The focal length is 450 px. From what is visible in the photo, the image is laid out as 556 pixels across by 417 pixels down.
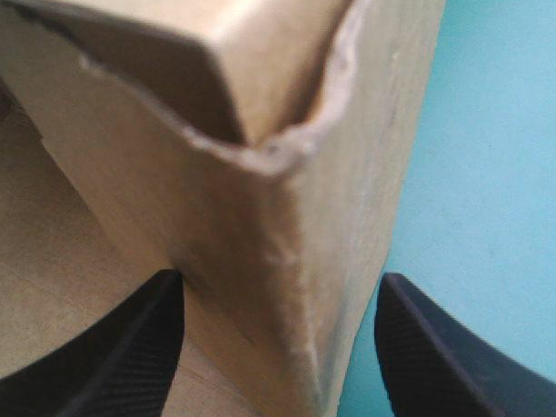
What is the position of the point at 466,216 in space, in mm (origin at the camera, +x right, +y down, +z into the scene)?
(96, 4, 232)

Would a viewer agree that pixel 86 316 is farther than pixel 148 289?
Yes

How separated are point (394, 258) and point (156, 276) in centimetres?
14.6

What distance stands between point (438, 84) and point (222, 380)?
202 millimetres

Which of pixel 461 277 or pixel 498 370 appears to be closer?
pixel 498 370

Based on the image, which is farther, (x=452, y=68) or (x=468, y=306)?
(x=452, y=68)

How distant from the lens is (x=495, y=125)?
24.9 centimetres

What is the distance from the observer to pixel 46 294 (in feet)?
0.76

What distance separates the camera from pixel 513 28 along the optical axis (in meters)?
0.27

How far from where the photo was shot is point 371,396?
206 millimetres

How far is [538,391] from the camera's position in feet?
0.23

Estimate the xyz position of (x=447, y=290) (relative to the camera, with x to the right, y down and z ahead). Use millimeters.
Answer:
(81, 39, 219)

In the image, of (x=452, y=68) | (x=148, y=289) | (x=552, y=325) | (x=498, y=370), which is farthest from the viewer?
(x=452, y=68)

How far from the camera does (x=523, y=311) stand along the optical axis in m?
0.21

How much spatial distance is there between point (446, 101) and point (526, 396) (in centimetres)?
22.0

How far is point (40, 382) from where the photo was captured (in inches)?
2.76

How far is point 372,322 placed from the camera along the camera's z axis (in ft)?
0.72

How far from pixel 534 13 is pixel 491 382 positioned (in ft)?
0.92

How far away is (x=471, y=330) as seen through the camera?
21.0cm

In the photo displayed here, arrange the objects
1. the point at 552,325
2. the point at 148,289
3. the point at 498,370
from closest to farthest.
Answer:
the point at 498,370, the point at 148,289, the point at 552,325

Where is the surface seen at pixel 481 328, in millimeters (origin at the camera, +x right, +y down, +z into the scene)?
(93, 54, 210)

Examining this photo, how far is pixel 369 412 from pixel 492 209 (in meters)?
0.12

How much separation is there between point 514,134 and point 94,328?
0.775 ft
